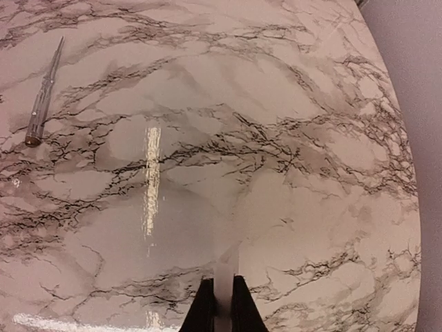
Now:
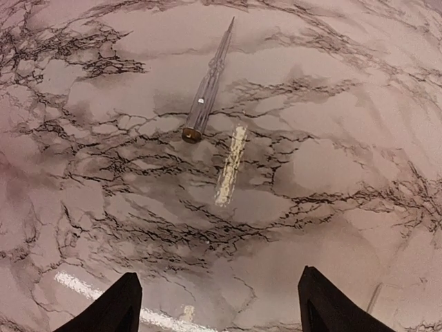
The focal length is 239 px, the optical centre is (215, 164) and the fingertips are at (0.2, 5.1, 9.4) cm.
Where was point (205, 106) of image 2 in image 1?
[38, 116]
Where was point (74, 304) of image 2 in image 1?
out of view
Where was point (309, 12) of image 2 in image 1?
[131, 11]
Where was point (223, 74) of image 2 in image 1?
[54, 87]
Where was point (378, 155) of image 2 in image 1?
[194, 115]
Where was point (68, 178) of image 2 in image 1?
out of view
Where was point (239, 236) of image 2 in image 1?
[77, 211]
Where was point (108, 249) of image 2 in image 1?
out of view
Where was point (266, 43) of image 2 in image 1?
[88, 50]
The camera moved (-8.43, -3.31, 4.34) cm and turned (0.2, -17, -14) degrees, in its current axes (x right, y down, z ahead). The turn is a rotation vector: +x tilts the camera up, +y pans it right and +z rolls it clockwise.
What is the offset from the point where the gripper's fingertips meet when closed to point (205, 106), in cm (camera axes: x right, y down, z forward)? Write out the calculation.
Match in image 1: (38, 116)
Lens distortion: too large to triangulate
Depth: about 18.1 cm
Right of the camera = (x - centre x) * depth / focal length = (205 - 215) * 18.1 / 239 = -0.8 cm
Down from the camera = (y - centre y) * depth / focal length = (106 - 164) * 18.1 / 239 = -4.4 cm
Offset = (right, down, depth) - fingertips = (-0.8, -4.4, 18.1) - (0.2, 5.1, 9.4) = (-1.0, -9.5, 8.7) cm
Between the fingers? no
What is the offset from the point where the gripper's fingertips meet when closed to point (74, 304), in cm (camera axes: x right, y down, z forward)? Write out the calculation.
Match in image 1: out of view, so can't triangulate
Depth: about 14.9 cm
Right of the camera: about -11.6 cm
Down from the camera: about 11.5 cm
Offset = (right, down, depth) - fingertips = (-11.6, 11.5, 14.9) - (0.2, 5.1, 9.4) = (-11.8, 6.4, 5.5) cm
Between the fingers? no
